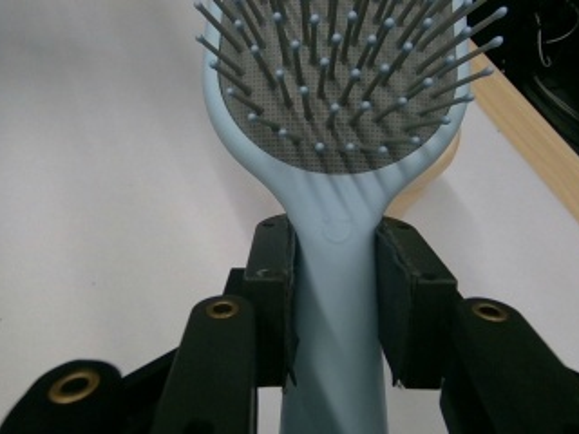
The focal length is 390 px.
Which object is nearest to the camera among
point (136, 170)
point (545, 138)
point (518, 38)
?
point (136, 170)

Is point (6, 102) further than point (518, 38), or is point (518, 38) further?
point (518, 38)

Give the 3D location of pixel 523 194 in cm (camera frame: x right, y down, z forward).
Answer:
(20.5, -2.0, 34.0)

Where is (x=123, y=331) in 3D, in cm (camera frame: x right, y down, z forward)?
(-9.7, 6.8, 23.2)

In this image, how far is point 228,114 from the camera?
0.08m

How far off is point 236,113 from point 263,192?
0.21 meters

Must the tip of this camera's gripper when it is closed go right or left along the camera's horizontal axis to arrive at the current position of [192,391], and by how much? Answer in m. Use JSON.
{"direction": "left", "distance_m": 0.021}

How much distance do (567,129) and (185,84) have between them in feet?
5.35

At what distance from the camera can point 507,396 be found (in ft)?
0.15

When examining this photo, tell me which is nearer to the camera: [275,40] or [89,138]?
[275,40]

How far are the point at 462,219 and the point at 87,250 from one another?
276 mm

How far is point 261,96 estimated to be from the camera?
0.263 ft

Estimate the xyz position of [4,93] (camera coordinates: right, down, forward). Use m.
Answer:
(-0.214, -0.093, 0.295)

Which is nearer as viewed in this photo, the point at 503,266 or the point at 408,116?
the point at 408,116

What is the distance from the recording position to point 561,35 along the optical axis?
52.99 inches

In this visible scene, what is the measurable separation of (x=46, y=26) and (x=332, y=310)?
381 mm

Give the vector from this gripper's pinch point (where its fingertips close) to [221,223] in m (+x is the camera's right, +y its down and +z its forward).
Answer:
(-0.057, -0.002, 0.164)

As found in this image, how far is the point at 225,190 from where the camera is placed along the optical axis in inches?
11.36

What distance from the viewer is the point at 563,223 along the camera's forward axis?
33.4cm

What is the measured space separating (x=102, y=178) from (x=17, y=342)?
0.377 feet

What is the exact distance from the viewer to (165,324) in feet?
0.78

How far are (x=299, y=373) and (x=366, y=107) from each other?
2.11 inches

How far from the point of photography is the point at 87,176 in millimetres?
275

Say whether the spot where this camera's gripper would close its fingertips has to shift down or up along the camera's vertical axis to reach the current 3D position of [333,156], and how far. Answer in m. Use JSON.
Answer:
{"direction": "up", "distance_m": 0.019}

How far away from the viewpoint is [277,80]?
3.03 inches

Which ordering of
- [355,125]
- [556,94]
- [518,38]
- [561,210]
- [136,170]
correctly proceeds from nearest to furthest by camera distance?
[355,125], [136,170], [561,210], [518,38], [556,94]

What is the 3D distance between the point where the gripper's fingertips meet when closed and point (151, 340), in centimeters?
16.5
